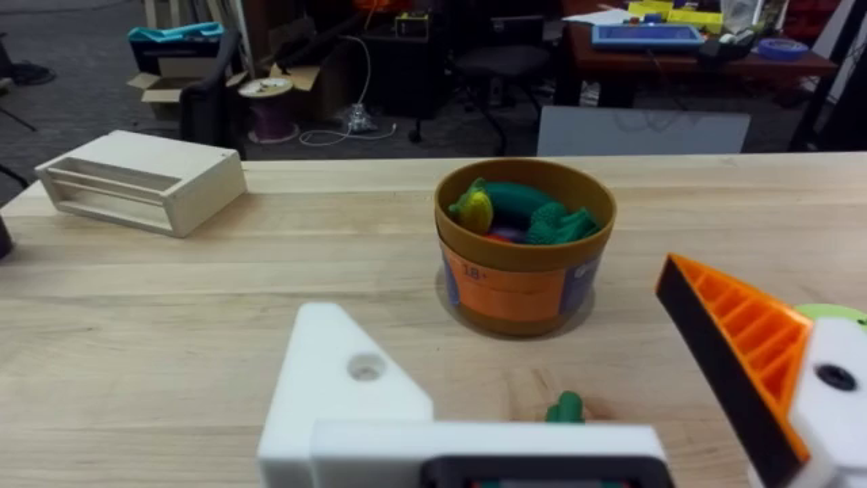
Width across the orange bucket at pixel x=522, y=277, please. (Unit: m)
0.120 metres
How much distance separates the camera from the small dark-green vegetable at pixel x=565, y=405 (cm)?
31.6 centimetres
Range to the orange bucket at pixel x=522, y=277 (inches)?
13.8 inches
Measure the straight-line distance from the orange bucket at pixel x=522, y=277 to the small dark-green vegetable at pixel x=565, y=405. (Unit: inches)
3.5 inches
